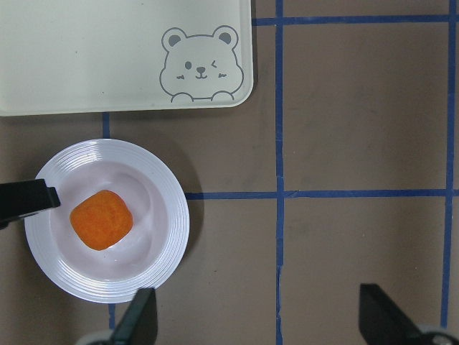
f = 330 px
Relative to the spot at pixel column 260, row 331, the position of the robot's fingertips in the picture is higher.
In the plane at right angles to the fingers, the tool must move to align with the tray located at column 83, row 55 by 21.6 centimetres left and 19.0 centimetres up.
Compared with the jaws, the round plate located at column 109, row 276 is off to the left.
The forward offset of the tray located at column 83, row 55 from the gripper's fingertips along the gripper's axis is 31.4 centimetres.
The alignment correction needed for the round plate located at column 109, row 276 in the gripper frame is 18.4 centimetres left and 11.5 centimetres down.
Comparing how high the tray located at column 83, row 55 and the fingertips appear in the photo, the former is higher.
